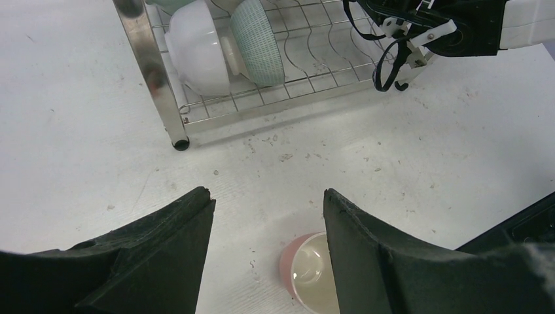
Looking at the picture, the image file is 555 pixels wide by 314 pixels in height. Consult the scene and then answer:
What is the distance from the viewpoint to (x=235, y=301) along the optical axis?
0.35 metres

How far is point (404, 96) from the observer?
0.49 meters

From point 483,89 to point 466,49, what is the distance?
1.107 feet

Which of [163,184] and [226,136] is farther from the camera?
[226,136]

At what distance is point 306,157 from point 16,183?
370mm

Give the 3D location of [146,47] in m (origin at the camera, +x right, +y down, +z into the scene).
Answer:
(-0.100, -0.088, 0.218)

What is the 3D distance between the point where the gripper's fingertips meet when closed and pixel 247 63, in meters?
0.23

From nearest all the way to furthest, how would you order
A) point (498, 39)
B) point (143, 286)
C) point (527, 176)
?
point (143, 286)
point (498, 39)
point (527, 176)

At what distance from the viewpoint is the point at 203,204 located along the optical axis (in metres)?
0.13

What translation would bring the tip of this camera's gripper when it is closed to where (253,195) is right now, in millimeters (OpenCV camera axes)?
(-26, 32, 240)

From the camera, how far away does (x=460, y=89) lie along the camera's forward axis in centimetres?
51.7

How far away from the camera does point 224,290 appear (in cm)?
35.0

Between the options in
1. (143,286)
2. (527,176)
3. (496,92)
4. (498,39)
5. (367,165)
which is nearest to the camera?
(143,286)

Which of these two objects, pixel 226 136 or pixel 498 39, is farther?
pixel 226 136

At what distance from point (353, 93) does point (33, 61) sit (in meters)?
0.47

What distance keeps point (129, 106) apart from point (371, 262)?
404mm

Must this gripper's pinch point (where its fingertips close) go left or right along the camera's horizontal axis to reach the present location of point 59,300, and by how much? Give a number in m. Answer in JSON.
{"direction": "left", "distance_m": 0.034}

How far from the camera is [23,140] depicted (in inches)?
13.87

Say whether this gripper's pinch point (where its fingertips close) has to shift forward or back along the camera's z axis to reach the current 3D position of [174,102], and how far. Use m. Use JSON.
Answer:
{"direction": "forward", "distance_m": 0.126}

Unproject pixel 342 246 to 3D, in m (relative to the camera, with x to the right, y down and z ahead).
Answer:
(0.024, 0.031, 0.103)

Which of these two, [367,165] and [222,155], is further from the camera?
[367,165]

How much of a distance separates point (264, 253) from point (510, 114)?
522mm

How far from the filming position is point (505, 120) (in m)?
0.52

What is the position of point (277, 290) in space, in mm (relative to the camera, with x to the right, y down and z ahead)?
(2, 167, 362)

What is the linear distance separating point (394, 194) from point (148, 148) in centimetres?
36.2

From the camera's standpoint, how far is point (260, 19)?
0.31 meters

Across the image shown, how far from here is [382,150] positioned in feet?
1.47
